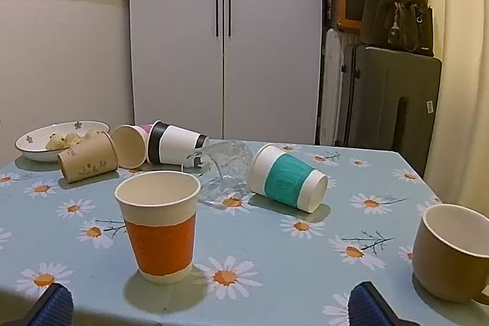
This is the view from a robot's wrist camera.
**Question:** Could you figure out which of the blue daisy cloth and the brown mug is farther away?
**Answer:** The blue daisy cloth.

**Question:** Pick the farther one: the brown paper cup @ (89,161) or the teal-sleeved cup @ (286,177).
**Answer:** The brown paper cup.

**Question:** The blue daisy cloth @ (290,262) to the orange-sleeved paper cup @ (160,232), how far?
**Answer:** Roughly 14.5 centimeters.

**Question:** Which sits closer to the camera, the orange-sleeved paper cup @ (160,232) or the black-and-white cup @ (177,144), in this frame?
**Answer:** The orange-sleeved paper cup.

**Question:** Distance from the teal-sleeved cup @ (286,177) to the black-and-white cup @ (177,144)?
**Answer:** Roughly 20.5 centimeters.

